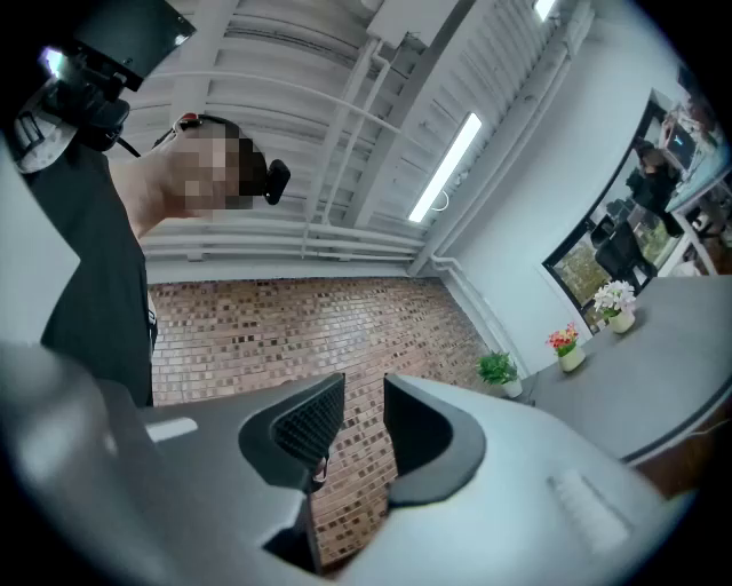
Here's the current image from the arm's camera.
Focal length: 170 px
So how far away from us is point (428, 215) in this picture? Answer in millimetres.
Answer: approx. 2597 millimetres
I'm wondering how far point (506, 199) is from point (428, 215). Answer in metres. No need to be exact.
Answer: approx. 1.24 metres
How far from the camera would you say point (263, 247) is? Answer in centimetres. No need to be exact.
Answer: approx. 151 centimetres
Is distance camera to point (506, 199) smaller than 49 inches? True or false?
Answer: false
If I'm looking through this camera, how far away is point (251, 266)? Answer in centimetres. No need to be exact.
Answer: approx. 159 centimetres
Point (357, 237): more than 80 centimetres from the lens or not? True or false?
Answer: true
